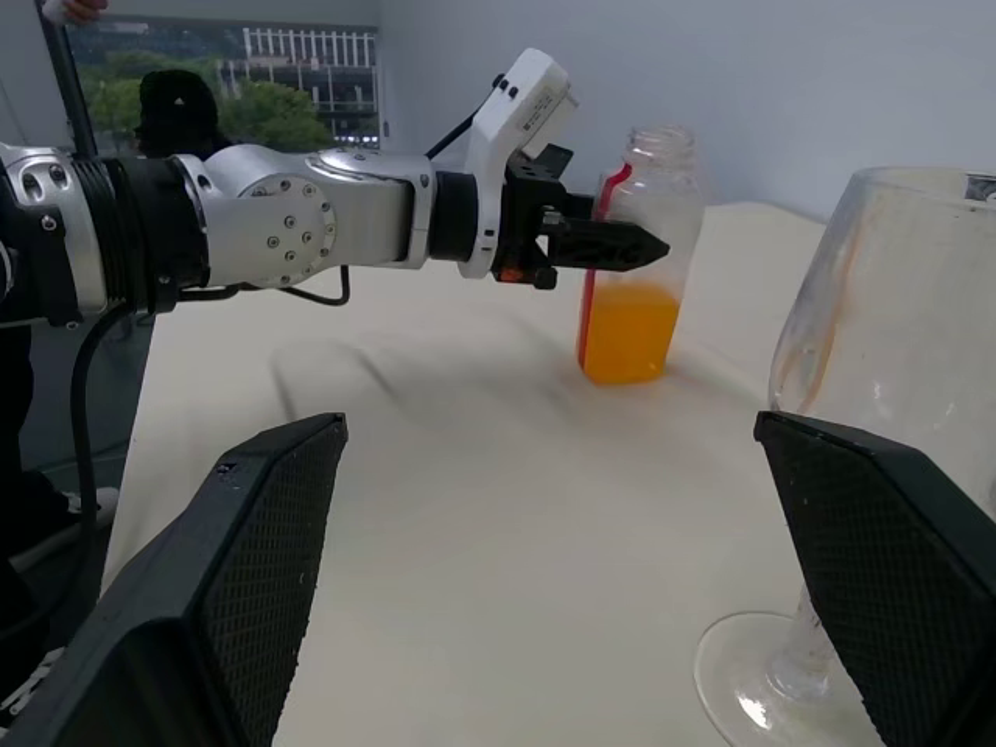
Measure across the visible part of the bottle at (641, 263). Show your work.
Physical span: about 16.1 cm
Endpoints: (625, 384), (660, 128)
Span in the image = sqrt((660 - 625)^2 + (384 - 128)^2) = 258 px
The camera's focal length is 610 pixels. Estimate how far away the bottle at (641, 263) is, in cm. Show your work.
Distance = focal length * physical span / span in the image = 610 * 16.1 / 258 = 38.1 cm
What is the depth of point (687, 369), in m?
0.430
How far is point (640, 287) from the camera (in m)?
0.377
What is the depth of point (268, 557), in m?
0.070
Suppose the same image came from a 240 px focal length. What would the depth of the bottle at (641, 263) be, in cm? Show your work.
Distance = focal length * physical span / span in the image = 240 * 16.1 / 258 = 15.0 cm
